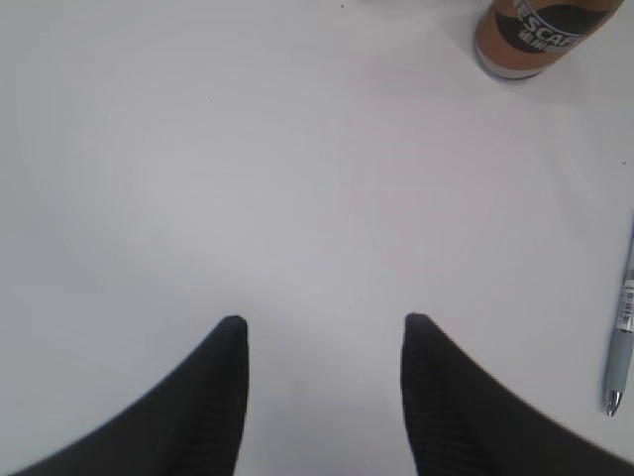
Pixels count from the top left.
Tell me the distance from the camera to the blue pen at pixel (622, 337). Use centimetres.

It's about 31.6 centimetres away.

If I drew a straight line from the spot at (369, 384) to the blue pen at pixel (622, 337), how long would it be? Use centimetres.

They're about 16.7 centimetres apart.

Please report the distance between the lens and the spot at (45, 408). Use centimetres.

It's 27.7 centimetres away.

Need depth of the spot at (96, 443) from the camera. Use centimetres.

Somewhere near 6.8 centimetres.

